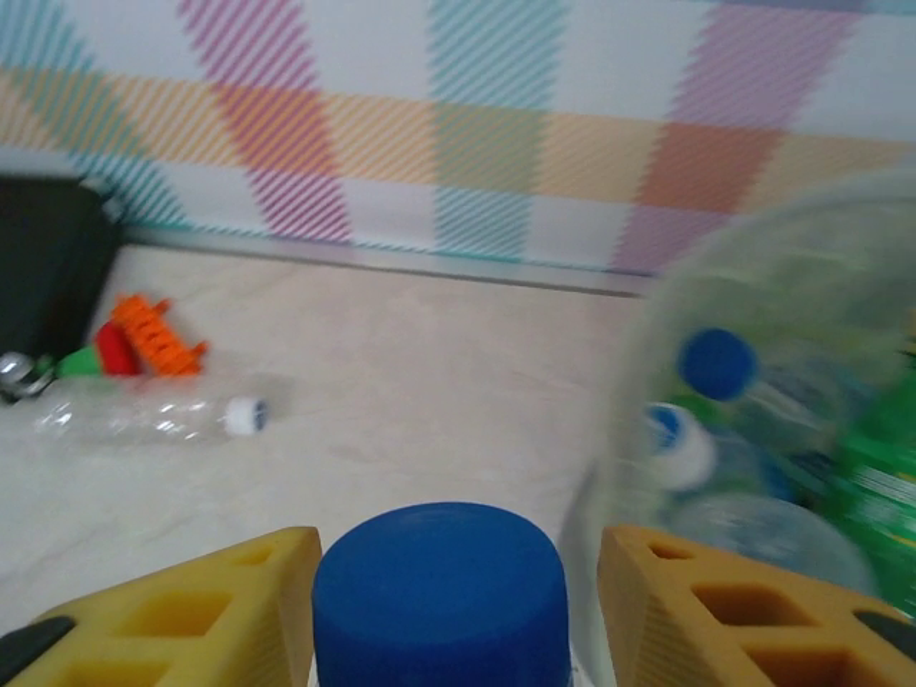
### If the photo were rotated 360 degrees, which side would the white cap at pixel (681, 458) end up on, right or left?
right

### One person says the white cap at pixel (681, 458) is left of the blue cap at pixel (444, 594) in the camera view; another says right. Which word did the mistaken person use: right or left?
left

### With depth measured from the camera, does `depth(the blue cap at pixel (444, 594)) > depth(the white cap at pixel (681, 458))` hold?
no

